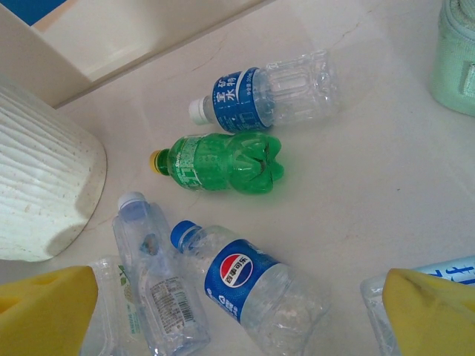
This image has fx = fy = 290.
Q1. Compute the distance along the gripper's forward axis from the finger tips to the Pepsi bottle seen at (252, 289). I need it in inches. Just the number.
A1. 3.2

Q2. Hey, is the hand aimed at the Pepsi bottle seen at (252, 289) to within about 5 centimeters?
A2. no

